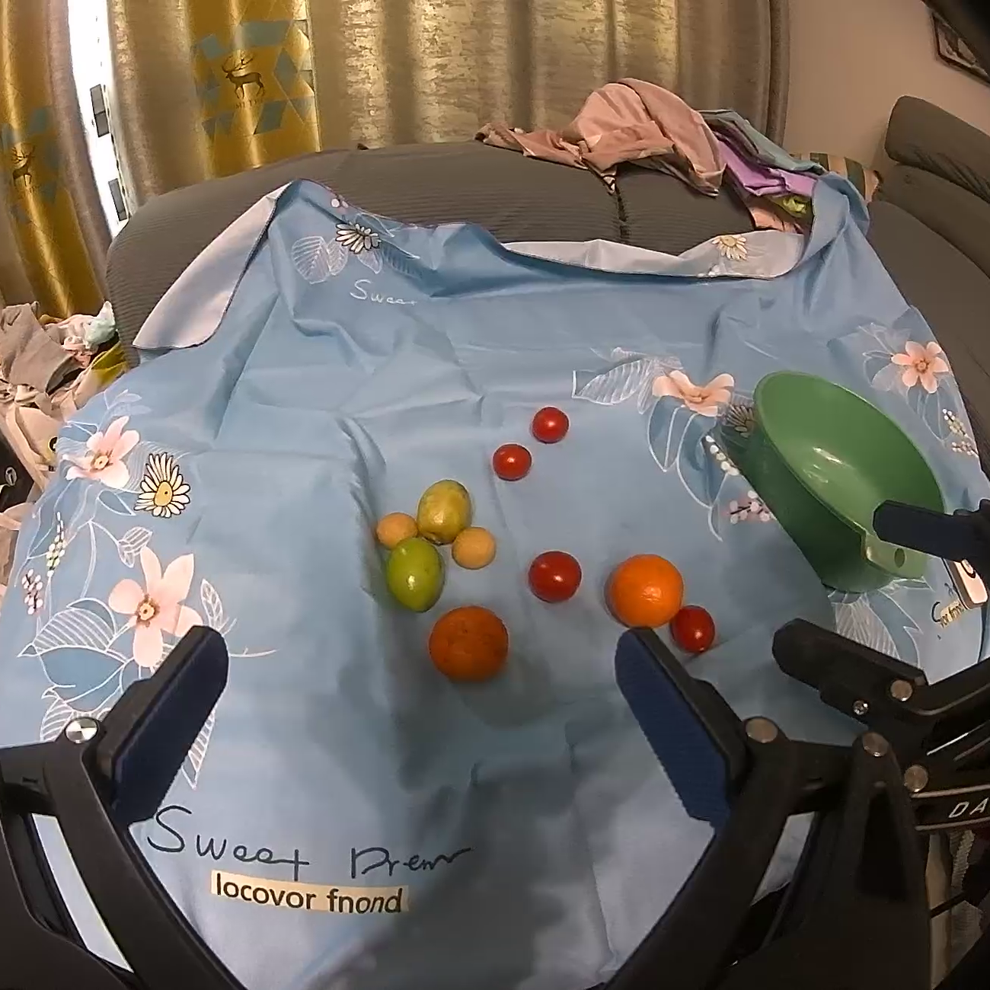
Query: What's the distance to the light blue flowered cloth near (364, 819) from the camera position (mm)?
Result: 188 mm
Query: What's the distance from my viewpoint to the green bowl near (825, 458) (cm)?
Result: 32.6 cm
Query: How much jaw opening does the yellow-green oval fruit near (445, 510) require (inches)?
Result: 1.4 in
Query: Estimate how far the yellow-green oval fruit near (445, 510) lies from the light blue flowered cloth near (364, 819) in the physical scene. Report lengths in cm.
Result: 18.8 cm
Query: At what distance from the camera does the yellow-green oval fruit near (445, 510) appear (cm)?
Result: 29.5 cm
